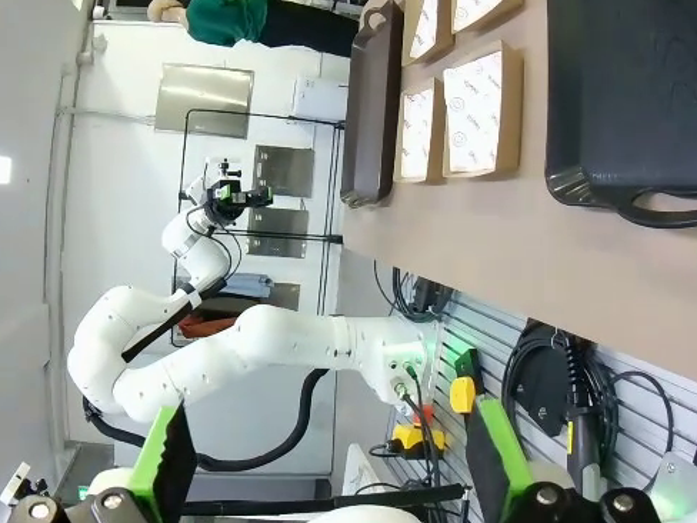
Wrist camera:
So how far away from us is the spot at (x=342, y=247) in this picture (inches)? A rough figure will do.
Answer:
175 in
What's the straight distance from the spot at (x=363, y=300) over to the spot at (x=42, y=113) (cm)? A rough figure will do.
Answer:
274 cm
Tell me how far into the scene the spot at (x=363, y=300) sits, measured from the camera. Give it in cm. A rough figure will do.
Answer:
373 cm
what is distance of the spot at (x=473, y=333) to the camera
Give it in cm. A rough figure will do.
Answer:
87 cm
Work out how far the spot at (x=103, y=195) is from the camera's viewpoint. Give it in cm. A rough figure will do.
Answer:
393 cm
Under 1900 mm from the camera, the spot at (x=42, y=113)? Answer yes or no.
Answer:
no
